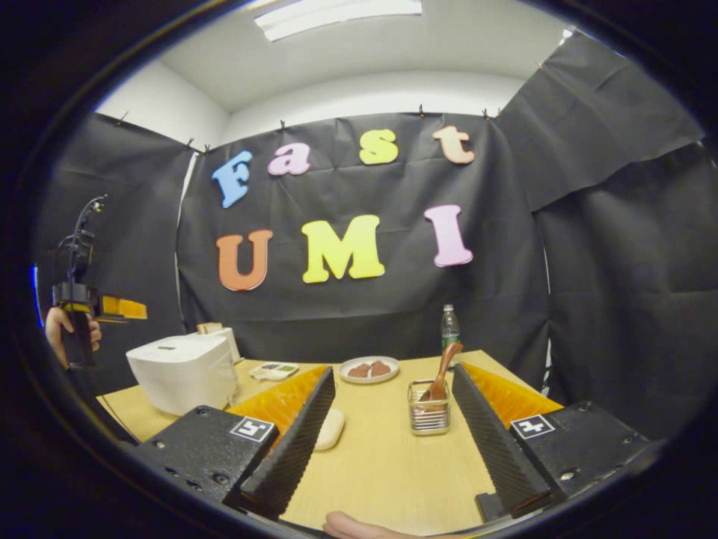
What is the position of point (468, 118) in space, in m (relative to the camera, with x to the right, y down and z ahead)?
(0.611, -1.035, 1.061)

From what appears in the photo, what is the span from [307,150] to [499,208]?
1022 millimetres

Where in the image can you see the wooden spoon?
[442,370]

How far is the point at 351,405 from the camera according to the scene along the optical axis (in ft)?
1.719

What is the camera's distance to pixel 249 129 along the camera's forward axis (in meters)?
1.427

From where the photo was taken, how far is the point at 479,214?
3.109 ft

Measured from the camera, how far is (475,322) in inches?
35.44

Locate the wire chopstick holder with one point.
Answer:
[428, 408]

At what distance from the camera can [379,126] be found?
3.653ft

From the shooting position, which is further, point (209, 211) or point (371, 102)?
point (371, 102)

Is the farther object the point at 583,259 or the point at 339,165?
the point at 339,165

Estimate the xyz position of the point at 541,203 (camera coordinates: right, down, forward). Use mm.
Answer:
(800, -347, 809)

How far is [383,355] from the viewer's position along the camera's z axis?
0.959 m

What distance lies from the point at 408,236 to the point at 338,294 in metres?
0.409

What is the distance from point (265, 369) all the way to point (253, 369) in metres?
0.051

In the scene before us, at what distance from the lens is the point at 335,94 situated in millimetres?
1366

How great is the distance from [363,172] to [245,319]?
0.949 metres

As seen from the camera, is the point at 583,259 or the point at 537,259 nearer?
the point at 583,259

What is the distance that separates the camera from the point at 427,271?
0.960m
